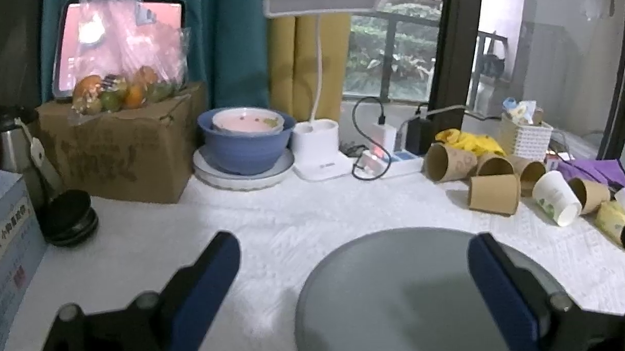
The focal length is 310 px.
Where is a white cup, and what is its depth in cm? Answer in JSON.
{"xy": [553, 194], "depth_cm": 44.5}
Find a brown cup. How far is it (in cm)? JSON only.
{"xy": [445, 164], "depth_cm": 57.0}
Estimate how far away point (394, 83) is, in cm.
73.4
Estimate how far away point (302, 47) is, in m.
0.512
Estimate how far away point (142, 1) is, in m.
0.419
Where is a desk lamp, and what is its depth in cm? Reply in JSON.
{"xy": [315, 139], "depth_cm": 54.9}
